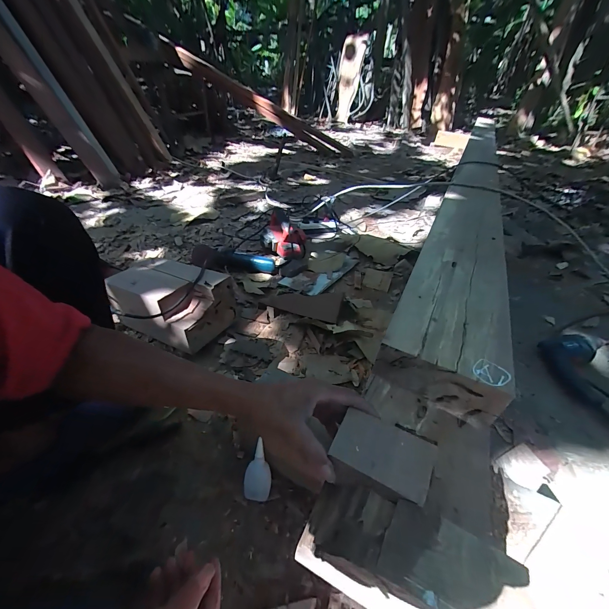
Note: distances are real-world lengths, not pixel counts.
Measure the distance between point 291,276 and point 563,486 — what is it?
2.747 feet

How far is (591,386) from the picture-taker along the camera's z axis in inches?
26.34

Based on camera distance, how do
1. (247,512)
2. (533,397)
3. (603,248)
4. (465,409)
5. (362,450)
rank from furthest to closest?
1. (603,248)
2. (533,397)
3. (247,512)
4. (465,409)
5. (362,450)

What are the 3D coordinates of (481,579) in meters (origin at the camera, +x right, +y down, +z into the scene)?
(0.134, 0.209, 0.218)

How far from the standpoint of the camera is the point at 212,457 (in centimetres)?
52.3

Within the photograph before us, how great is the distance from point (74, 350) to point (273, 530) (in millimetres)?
390

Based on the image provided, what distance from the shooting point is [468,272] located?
0.566m

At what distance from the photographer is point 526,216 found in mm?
1542

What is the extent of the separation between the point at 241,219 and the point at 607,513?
1.425m

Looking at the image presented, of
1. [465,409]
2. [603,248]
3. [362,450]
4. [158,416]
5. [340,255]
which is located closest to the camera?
[362,450]

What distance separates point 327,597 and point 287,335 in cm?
51.4

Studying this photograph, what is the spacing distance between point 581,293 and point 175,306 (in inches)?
51.79

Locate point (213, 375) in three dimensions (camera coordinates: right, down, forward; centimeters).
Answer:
(-10.9, 8.5, 34.4)

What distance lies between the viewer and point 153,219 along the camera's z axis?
1408 mm

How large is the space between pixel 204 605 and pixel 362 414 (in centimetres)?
23.9

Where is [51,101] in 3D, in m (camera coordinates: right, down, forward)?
(-1.351, -1.082, 1.530)

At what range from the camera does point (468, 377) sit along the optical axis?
367 mm

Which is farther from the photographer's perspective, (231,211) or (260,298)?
(231,211)

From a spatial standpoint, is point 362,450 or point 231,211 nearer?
point 362,450

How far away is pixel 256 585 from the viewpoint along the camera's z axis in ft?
1.328

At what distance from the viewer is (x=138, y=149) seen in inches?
81.11

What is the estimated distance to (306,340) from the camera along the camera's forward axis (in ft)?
2.542

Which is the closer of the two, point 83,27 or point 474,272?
point 474,272
